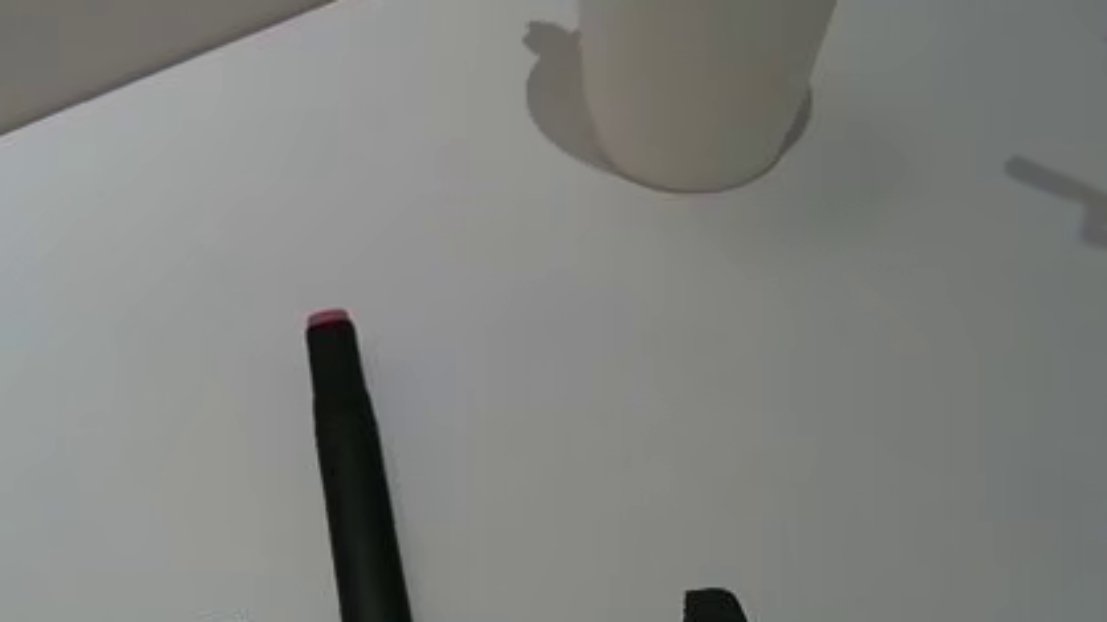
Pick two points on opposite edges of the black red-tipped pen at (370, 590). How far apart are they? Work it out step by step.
Actual size ≈ 1.6 cm
Endpoints: (337, 596), (407, 584)
Size in pixels = √((407 - 337)² + (596 - 584)²) = 71 px
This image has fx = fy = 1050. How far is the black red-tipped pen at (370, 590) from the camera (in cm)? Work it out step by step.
Depth = focal length · actual size / size in pixels = 1050 · 1.6 / 71 = 23.7 cm
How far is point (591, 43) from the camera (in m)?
0.303
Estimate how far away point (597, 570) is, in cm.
24.2
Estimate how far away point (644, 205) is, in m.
0.319
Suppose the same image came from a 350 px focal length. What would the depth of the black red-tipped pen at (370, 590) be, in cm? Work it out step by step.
Depth = focal length · actual size / size in pixels = 350 · 1.6 / 71 = 7.9 cm
